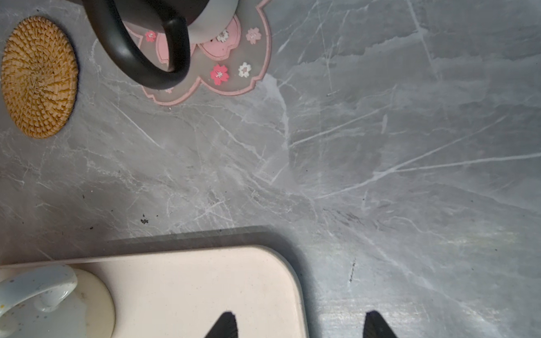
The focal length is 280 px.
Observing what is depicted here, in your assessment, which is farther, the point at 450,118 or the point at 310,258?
the point at 310,258

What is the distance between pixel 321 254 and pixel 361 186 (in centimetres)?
5.3

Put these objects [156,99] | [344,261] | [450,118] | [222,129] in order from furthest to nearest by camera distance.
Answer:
[156,99], [222,129], [344,261], [450,118]

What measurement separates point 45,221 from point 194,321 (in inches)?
7.63

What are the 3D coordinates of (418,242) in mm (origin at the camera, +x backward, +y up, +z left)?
(-163, -43, -93)

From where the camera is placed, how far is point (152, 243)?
251mm

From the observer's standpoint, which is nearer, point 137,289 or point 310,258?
point 310,258

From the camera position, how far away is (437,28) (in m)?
0.152

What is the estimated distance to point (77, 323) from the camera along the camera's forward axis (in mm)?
219

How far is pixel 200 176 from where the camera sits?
22.7cm

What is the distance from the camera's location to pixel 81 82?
27.5cm

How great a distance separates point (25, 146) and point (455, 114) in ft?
1.295

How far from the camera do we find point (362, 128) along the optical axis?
173 millimetres

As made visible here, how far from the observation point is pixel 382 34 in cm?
16.5

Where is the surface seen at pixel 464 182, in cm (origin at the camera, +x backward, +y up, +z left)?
(-15.1, -0.8, -11.4)

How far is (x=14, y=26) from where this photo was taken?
31.0 cm

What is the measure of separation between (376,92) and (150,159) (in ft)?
0.619

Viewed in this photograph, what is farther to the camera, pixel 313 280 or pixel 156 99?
pixel 156 99

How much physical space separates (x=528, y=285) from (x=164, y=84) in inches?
8.89

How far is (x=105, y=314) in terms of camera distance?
0.242 m

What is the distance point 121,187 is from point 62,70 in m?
0.117

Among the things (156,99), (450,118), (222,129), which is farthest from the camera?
(156,99)

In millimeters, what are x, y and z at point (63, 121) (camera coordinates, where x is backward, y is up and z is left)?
(-281, 42, 191)
